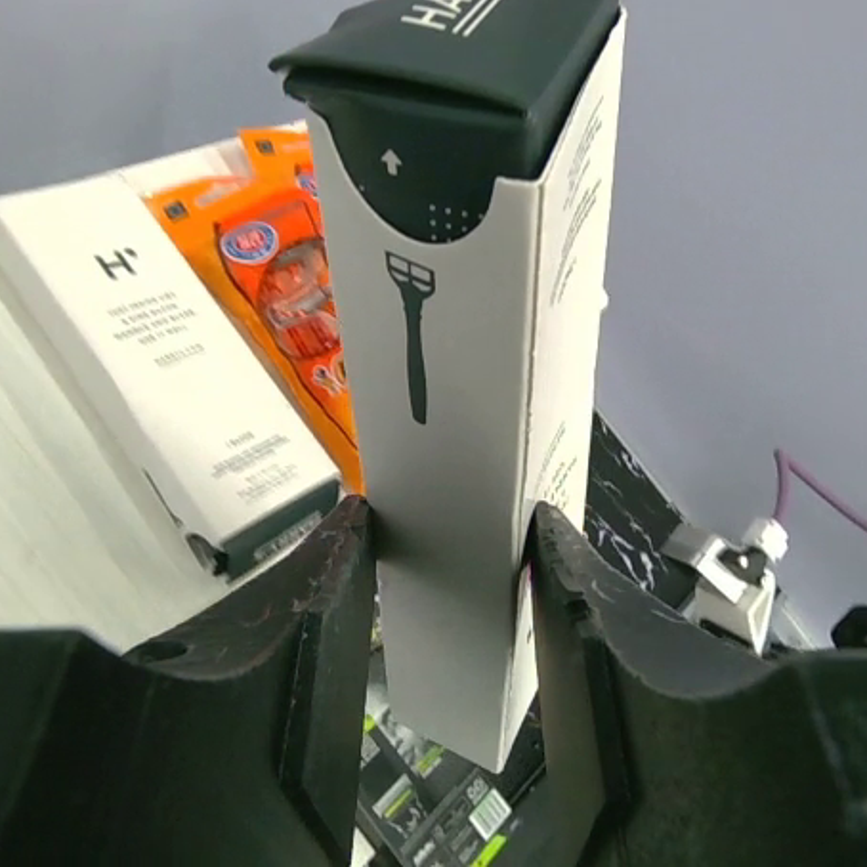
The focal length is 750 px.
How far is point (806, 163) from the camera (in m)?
0.72
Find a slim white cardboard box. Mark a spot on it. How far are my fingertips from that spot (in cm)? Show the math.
Where the fingertips would meet: pixel (459, 512), depth ~ 14.9 cm
Slim white cardboard box: pixel (163, 365), depth ~ 28.2 cm
Forward = object depth - fingertip depth = 28.2 - 14.9 = 13.3 cm
Right of the fingertips ~ -11.4 cm
Down from the fingertips ~ -3.8 cm
Distance = sqrt(forward**2 + right**2 + down**2) = sqrt(13.3**2 + (-11.4)**2 + (-3.8)**2) = 17.9 cm
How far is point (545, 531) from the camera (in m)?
0.12
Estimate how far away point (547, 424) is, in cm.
11.8
